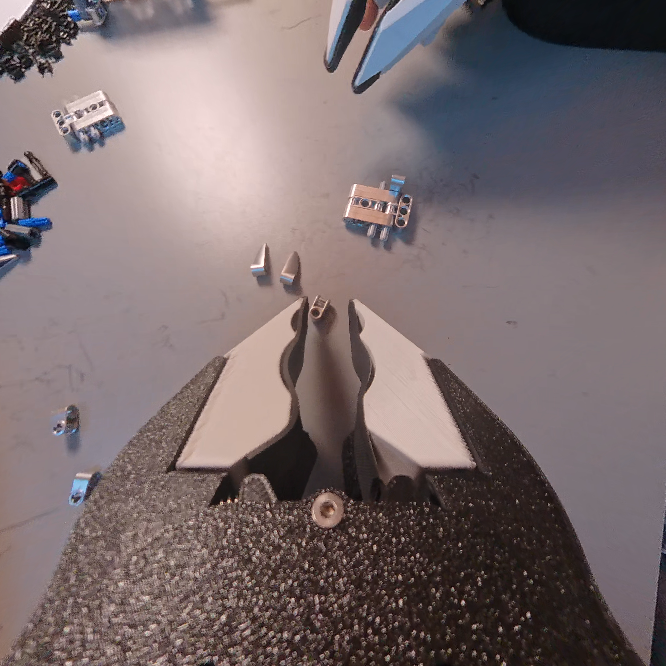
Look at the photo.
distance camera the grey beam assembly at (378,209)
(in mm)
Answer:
173 millimeters.
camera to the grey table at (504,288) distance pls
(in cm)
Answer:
16.7 centimeters.
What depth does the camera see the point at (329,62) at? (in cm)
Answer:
15.0 centimeters.
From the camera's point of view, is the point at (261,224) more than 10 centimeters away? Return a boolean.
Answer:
True
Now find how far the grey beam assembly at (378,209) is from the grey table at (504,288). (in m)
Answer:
0.090 meters.
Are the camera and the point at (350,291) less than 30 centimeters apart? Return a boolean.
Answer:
True
